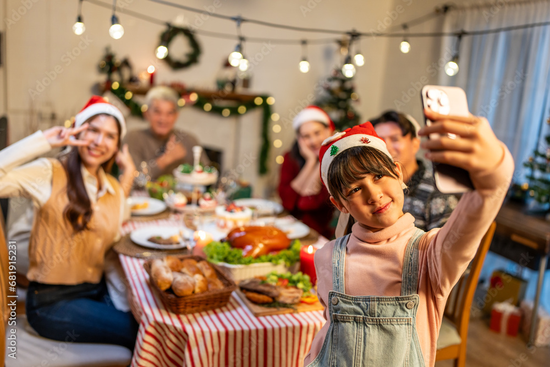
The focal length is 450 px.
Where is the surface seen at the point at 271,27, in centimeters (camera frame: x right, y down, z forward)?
(-4, -179, 518)

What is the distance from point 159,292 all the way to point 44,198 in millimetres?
781

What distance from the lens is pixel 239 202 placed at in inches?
116

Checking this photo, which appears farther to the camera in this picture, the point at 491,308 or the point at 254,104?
the point at 254,104

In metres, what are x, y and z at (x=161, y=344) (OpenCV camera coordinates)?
(-0.37, 0.52, 1.46)

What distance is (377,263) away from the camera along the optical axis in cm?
108

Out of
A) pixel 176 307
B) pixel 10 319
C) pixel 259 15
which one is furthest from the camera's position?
pixel 259 15

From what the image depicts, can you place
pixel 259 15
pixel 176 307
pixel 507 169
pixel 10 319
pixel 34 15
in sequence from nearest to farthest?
pixel 507 169 < pixel 176 307 < pixel 10 319 < pixel 34 15 < pixel 259 15

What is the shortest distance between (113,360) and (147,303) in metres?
0.42

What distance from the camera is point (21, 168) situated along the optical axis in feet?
6.20

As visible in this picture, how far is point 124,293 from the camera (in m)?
2.03

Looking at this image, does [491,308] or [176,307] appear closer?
[176,307]

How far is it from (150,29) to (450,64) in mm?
3157

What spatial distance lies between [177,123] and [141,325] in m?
3.89

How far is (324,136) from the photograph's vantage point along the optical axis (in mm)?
3217

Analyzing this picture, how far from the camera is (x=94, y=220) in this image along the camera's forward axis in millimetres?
2049

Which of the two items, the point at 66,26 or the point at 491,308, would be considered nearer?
the point at 491,308

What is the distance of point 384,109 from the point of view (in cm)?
582

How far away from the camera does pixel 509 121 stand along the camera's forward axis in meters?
3.89

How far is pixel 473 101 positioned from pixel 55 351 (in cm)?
393

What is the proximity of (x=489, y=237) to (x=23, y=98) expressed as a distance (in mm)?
4312

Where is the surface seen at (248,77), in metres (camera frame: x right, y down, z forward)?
(-0.30, -1.23, 5.23)

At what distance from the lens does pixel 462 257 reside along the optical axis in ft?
2.88
